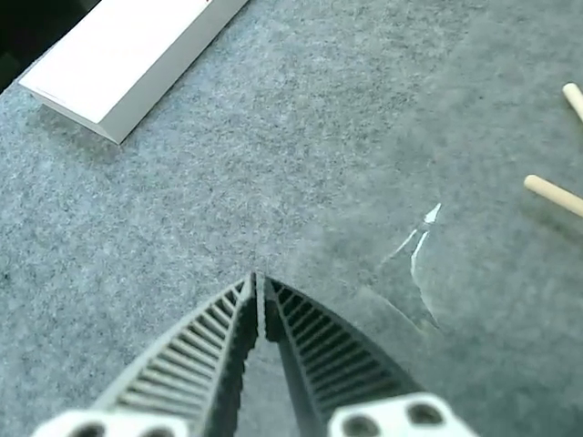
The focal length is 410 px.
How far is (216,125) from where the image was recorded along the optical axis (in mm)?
250

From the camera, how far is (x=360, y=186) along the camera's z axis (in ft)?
0.667

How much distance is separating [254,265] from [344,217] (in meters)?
0.049

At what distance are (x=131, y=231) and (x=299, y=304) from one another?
14.6 cm

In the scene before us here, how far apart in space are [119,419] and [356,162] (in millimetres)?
165

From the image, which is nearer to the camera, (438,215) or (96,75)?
(438,215)

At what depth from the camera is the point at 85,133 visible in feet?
0.910

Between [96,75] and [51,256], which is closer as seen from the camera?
[51,256]

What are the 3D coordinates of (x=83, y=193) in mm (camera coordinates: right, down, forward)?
(-126, -16, 251)

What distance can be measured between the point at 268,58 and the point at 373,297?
0.171 m

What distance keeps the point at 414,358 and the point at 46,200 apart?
230mm

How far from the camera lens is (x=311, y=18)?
27.3 centimetres

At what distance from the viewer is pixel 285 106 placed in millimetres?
242

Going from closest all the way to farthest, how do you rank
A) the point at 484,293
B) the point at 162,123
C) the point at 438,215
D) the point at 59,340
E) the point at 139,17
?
1. the point at 484,293
2. the point at 438,215
3. the point at 59,340
4. the point at 162,123
5. the point at 139,17

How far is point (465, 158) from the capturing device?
0.195 metres

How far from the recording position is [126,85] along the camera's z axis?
10.04 inches

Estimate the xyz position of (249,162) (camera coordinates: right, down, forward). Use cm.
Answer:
(-2.3, -3.2, 22.9)

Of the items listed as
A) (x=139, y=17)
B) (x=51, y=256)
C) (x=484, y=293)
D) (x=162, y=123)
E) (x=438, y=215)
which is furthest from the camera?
(x=139, y=17)

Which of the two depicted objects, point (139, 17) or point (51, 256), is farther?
point (139, 17)

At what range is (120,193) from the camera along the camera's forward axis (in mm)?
243

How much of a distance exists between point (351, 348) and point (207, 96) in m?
0.212

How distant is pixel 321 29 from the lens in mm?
265

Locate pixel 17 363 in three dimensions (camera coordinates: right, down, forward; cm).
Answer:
(-13.7, 7.2, 20.6)
